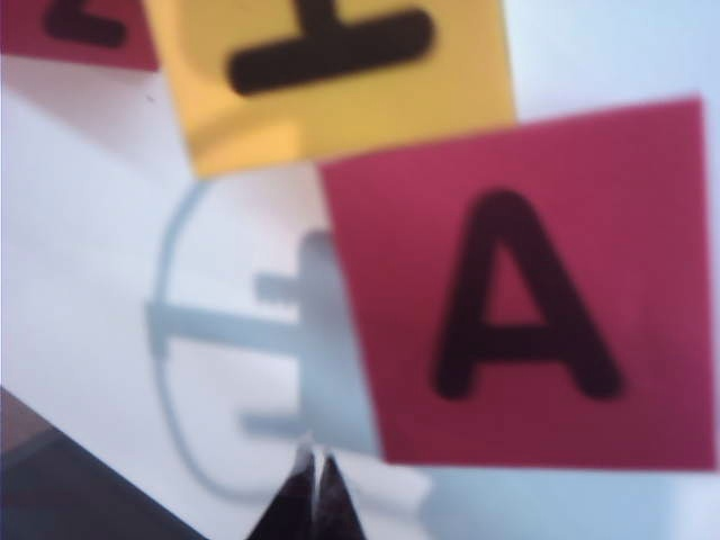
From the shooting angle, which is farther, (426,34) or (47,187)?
(47,187)

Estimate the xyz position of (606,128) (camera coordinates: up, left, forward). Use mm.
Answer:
(18, -31, 66)

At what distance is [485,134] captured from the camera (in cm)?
6.9

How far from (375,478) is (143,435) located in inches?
3.19

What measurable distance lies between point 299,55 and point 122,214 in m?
0.101

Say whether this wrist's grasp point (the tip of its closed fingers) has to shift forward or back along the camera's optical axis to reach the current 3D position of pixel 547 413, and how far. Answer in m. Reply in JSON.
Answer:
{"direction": "back", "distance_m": 0.017}

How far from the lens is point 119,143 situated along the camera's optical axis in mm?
144

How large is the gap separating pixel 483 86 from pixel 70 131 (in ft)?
0.424

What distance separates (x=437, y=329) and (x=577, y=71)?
0.067 metres

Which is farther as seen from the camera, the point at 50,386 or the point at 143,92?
the point at 50,386

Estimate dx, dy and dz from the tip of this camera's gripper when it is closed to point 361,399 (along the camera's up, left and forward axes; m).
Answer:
(0.000, -0.008, 0.050)

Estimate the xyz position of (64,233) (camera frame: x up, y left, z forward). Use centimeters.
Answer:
(1.1, 9.3, 15.8)

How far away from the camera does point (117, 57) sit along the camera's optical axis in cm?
12.5

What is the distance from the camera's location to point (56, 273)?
164 millimetres

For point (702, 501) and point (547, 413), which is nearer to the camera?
point (547, 413)

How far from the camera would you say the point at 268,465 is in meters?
0.161

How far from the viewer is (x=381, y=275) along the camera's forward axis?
79 mm

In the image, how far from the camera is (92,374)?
0.564ft

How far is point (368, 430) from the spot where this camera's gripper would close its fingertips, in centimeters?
5.3

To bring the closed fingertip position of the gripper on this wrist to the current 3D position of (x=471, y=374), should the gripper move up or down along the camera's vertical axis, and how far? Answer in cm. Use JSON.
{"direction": "up", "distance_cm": 2.1}

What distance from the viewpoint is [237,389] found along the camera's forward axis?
6.17 inches

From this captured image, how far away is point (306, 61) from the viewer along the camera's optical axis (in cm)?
7.1

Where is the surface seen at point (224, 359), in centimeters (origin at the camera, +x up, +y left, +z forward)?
(-2.8, 4.3, 15.5)

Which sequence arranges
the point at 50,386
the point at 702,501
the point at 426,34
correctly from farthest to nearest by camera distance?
the point at 50,386
the point at 702,501
the point at 426,34

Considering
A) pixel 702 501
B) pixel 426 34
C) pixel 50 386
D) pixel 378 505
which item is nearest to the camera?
pixel 426 34

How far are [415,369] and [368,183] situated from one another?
0.031 metres

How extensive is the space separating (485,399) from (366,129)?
0.148ft
